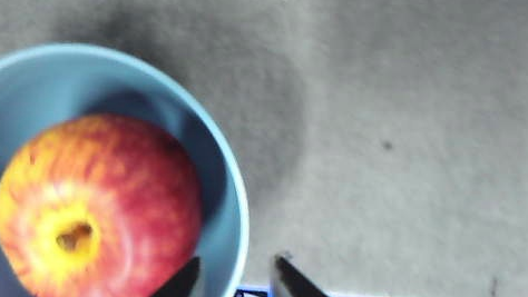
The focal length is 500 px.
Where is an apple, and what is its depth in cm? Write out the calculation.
Pixel: (99, 204)
Opposite edges: (21, 282), (174, 137)
Apparent span = √((174 − 21)² + (282 − 137)²) = 211 px
Actual span ≈ 7.6 cm
Depth = focal length × actual span / apparent span = 500 × 7.6 / 211 = 18.0 cm
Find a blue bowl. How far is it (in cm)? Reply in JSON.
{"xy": [39, 87], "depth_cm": 19.8}
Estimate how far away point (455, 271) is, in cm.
22.7
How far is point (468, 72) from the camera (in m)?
0.21
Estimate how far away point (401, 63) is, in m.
0.21
